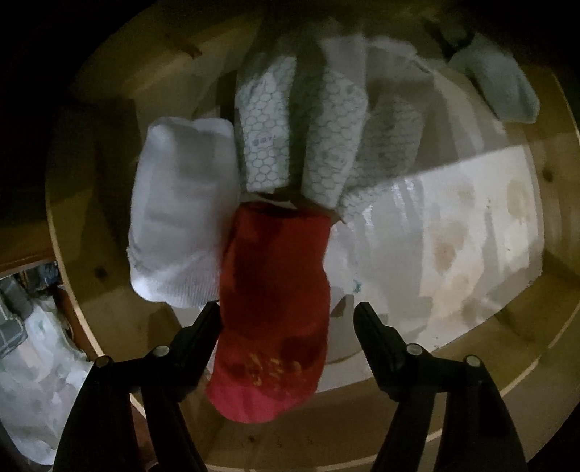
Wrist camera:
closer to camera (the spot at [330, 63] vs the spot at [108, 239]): The spot at [330, 63].
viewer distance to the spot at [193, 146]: 0.073 m.
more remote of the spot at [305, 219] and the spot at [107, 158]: The spot at [107, 158].
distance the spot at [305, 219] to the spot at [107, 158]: 0.153 m.
